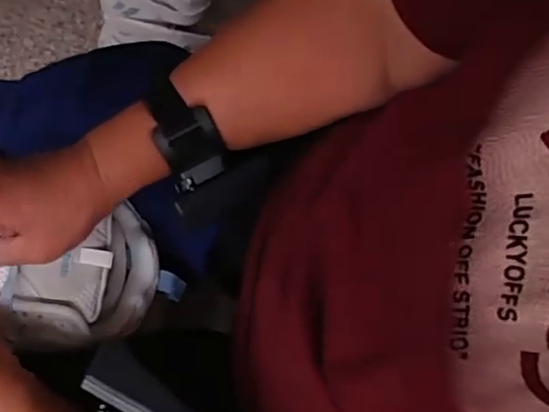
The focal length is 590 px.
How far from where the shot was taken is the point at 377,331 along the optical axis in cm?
29.6

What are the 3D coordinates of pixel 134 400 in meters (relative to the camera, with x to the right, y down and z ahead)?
(-0.076, 0.104, 0.306)

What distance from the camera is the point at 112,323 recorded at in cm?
40.7

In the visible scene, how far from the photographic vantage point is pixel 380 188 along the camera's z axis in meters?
0.314

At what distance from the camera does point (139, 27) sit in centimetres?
81.0

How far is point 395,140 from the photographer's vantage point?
31.2cm

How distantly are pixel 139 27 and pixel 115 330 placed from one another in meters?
0.537

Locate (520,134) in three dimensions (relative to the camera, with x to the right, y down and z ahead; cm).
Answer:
(8.6, -2.7, 24.1)

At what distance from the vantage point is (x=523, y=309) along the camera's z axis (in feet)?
0.773

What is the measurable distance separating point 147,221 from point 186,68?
0.464 ft

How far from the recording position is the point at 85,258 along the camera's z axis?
1.237 ft

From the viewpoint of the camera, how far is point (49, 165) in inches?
13.41

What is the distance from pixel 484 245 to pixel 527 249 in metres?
0.016

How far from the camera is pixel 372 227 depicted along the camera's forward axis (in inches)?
12.27

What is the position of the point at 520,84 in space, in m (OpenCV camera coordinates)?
(0.087, -0.045, 0.243)
